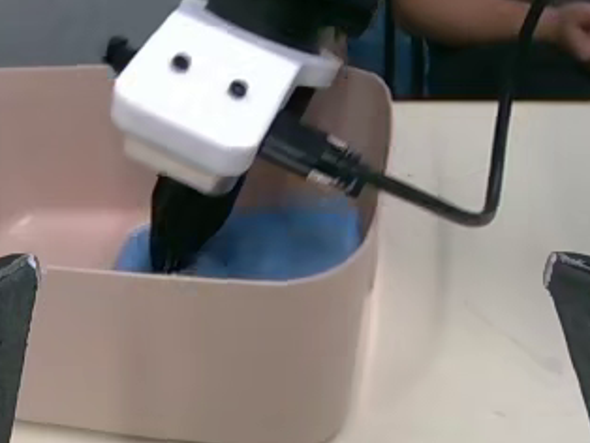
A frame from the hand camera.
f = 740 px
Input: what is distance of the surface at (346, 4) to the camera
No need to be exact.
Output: Around 0.26m
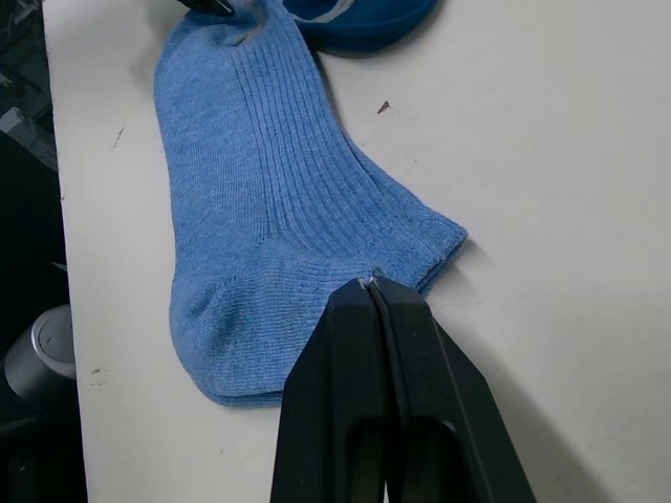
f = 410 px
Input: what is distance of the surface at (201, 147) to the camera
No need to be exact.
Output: Around 0.19m
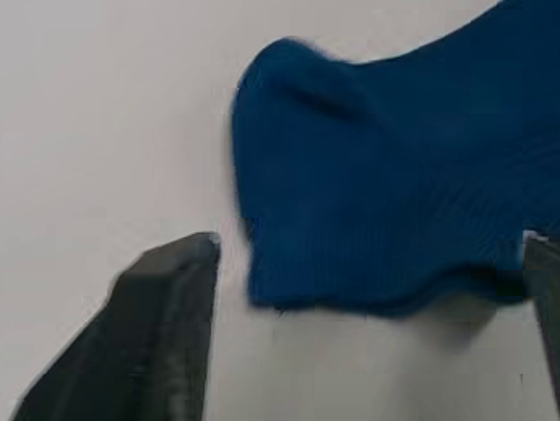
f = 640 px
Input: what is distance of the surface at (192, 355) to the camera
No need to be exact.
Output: Around 0.08m
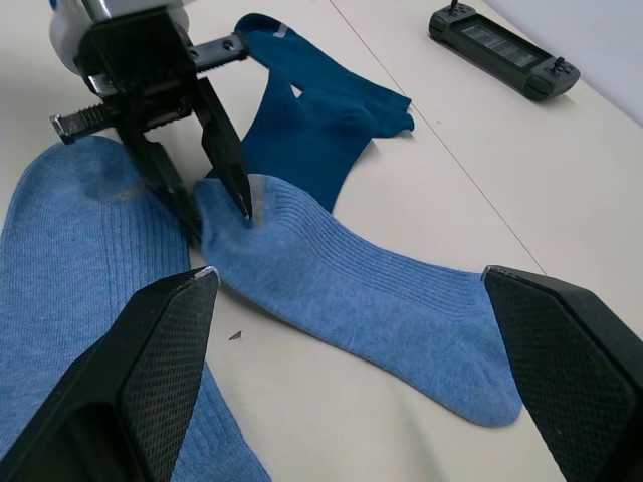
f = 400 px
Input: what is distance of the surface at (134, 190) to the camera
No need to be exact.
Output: Around 0.22m
